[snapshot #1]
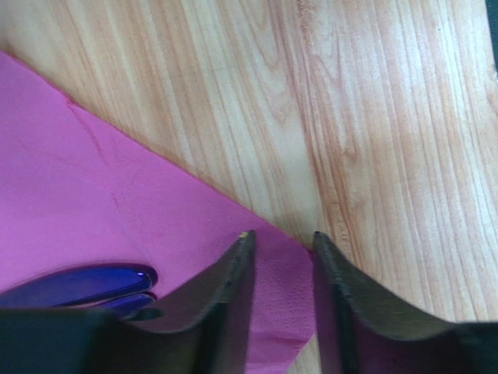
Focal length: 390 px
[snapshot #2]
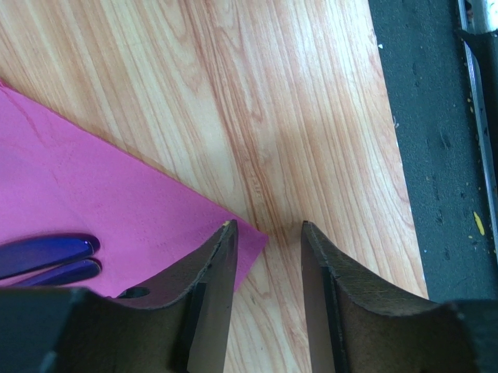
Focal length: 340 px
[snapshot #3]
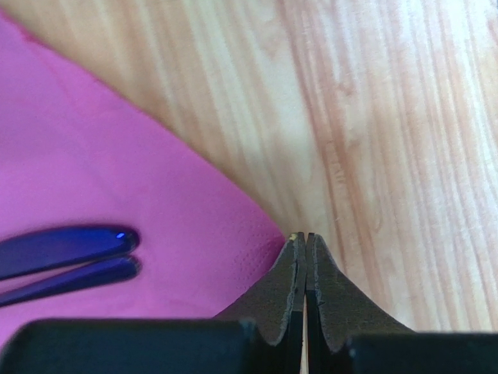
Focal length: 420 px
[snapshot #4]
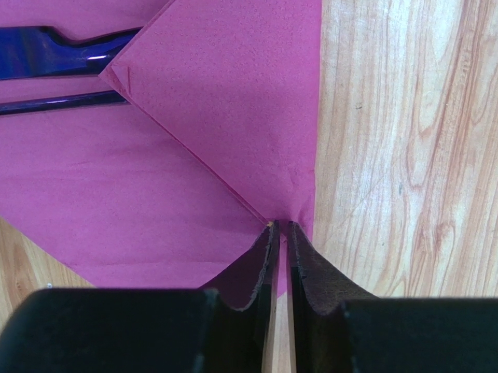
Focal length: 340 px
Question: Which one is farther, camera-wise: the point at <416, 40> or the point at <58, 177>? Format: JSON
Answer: {"estimate": "point at <58, 177>"}

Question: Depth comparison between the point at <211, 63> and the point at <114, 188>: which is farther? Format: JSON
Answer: {"estimate": "point at <114, 188>"}

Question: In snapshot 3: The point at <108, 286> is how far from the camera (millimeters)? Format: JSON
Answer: {"estimate_mm": 183}

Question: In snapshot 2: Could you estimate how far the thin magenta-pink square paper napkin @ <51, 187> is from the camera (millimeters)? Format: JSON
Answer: {"estimate_mm": 166}

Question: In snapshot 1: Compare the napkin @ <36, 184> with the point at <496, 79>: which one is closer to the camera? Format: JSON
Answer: {"estimate": "point at <496, 79>"}

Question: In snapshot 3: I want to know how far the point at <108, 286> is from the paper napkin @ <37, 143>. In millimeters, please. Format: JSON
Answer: {"estimate_mm": 64}

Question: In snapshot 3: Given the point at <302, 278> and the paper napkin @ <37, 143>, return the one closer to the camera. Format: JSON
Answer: {"estimate": "point at <302, 278>"}

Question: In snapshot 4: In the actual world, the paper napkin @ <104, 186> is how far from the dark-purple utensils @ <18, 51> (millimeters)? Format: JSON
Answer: {"estimate_mm": 60}

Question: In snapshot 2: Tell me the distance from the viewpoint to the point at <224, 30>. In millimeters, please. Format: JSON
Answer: {"estimate_mm": 138}

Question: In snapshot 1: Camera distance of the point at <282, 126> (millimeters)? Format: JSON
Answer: {"estimate_mm": 147}

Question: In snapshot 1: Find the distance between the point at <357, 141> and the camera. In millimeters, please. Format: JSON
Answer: {"estimate_mm": 140}

